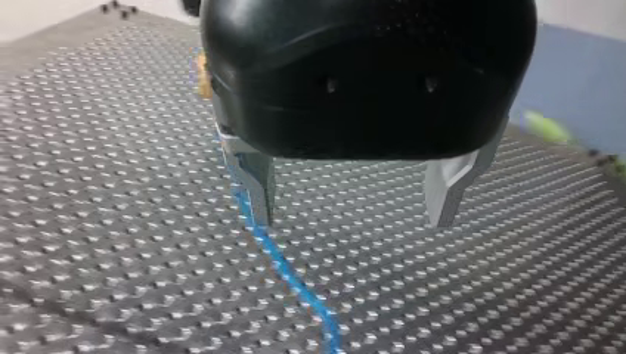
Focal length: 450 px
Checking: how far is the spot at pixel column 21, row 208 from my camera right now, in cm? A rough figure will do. 33 cm
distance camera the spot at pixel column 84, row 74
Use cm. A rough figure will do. 51 cm
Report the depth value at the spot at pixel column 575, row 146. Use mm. 684 mm
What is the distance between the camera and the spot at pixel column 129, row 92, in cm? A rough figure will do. 50 cm
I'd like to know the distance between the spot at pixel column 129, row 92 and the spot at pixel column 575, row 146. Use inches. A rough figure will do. 25 in
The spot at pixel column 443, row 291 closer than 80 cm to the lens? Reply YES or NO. YES
